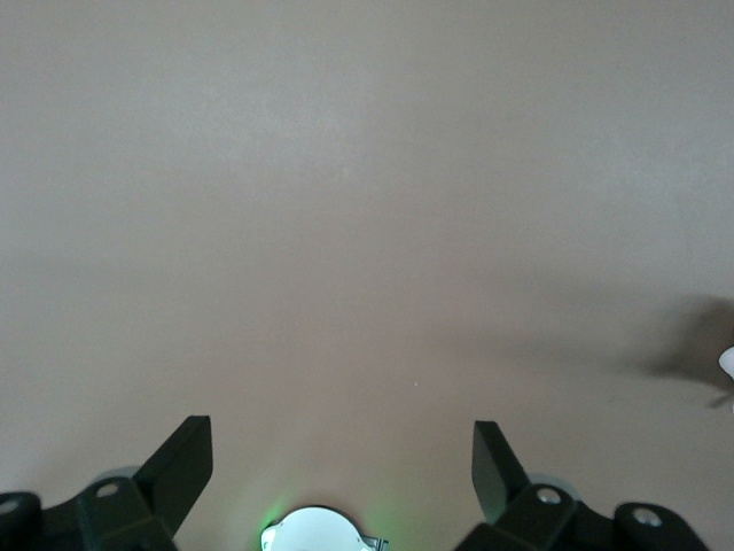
For this image, determine the depth of the spot at (129, 40).
A. 42 inches
B. 23 inches
Answer: B
I need to know if the spot at (115, 269) is closer than 60 inches to the camera.
A. Yes
B. No
Answer: A
The spot at (115, 269) to the spot at (110, 176), how far?
A. 52 inches
B. 5 inches
C. 11 inches
D. 24 inches
Answer: B
How long would a straight line from the spot at (321, 82) to the spot at (53, 511) be?
A. 10 inches
B. 22 inches
Answer: B
distance camera the spot at (350, 57)
A. 8 inches
B. 22 inches
C. 5 inches
D. 13 inches
Answer: B
